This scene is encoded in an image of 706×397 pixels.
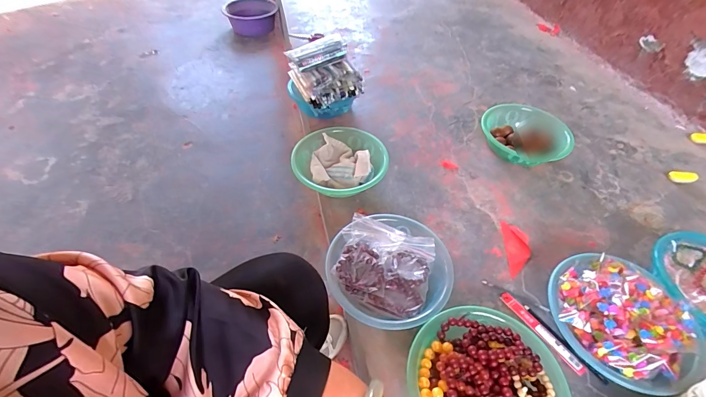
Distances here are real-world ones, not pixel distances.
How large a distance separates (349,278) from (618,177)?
2.648ft

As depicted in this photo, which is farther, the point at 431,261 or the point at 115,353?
the point at 431,261

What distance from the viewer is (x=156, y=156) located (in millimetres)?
1246

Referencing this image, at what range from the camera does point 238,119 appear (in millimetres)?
1376

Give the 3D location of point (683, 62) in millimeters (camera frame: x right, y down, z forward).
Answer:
(1048, -433, 1087)

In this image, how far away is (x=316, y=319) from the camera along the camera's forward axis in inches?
17.83

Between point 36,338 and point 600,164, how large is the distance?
1.17 m

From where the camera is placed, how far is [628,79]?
4.046ft

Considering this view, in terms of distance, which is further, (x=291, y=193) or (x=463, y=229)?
(x=291, y=193)

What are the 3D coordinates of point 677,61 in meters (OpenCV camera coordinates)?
(1.046, -0.443, 1.104)

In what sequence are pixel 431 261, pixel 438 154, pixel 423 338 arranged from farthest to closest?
pixel 438 154 > pixel 431 261 > pixel 423 338

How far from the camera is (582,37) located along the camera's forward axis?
1.42 meters

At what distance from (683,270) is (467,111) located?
65.9cm

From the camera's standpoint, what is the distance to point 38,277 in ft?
0.73

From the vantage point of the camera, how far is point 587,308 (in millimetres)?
585

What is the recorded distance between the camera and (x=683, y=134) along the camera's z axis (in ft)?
3.49

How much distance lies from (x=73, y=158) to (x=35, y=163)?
12.9 centimetres

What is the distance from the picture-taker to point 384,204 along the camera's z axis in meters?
0.85

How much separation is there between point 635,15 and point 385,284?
1.34m

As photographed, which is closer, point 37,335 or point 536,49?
point 37,335

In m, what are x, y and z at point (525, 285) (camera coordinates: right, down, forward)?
(0.358, 0.181, 0.711)

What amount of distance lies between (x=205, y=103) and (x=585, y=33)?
5.359ft

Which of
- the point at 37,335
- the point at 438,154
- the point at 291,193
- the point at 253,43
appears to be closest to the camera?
the point at 37,335
